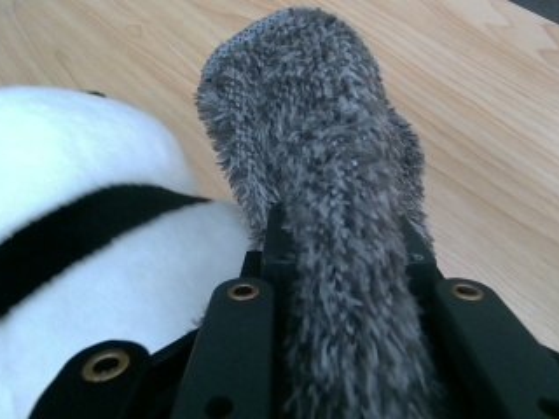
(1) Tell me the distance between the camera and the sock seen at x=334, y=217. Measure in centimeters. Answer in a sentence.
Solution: The camera depth at the sock seen at x=334, y=217 is 8.0 centimeters.
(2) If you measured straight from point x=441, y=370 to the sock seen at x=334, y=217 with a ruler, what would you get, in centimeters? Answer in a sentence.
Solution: The 3D distance between point x=441, y=370 and the sock seen at x=334, y=217 comes to 3.5 centimeters.
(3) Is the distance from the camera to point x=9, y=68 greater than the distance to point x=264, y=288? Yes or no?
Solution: yes
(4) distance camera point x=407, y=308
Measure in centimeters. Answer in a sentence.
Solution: The estimated depth of point x=407, y=308 from the camera is 7.1 centimeters.
